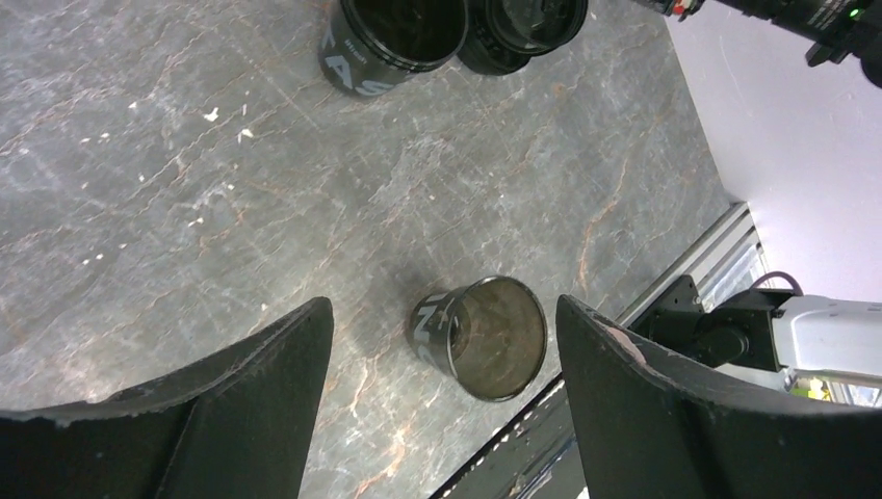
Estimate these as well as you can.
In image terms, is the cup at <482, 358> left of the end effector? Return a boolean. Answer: false
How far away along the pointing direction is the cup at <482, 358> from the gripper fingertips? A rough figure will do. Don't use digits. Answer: seven centimetres
